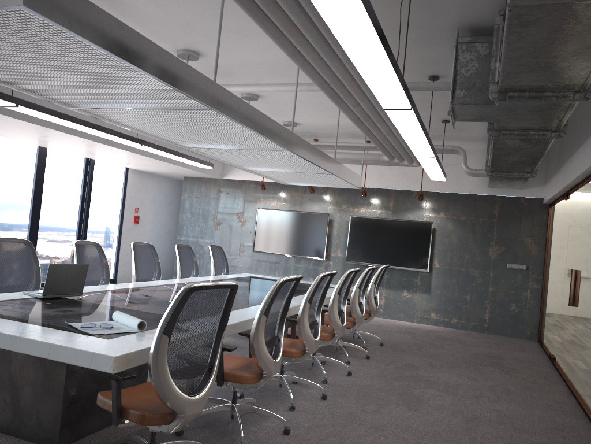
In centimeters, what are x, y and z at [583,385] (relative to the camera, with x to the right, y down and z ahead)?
(296, 168, 526)

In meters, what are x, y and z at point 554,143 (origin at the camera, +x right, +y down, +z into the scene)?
(4.22, -1.28, 8.34)

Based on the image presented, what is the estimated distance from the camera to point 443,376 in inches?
232

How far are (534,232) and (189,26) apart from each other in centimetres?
711

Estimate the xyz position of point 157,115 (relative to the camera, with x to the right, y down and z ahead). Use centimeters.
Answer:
(-114, -88, 424)

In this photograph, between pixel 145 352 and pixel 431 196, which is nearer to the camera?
pixel 145 352

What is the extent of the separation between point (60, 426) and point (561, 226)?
23.6 feet

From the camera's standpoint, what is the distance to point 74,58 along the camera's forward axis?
114 inches

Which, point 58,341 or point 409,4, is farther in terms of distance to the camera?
point 409,4

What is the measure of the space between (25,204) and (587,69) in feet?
28.5

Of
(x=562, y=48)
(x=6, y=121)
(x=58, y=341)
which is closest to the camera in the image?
(x=58, y=341)

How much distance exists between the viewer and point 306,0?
296 cm

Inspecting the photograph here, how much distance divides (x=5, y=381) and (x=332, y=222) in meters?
7.73

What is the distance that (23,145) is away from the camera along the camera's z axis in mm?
8778

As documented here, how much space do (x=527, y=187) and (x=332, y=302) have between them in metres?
5.75

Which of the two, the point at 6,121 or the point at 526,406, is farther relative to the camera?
the point at 6,121

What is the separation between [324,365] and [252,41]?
360 cm

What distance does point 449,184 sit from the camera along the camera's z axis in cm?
974

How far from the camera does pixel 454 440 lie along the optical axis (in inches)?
155

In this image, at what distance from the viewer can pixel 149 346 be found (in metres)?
2.85

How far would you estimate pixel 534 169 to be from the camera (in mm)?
7107

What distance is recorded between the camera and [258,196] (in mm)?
11075

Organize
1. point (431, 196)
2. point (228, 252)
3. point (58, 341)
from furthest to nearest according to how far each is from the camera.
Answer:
1. point (228, 252)
2. point (431, 196)
3. point (58, 341)
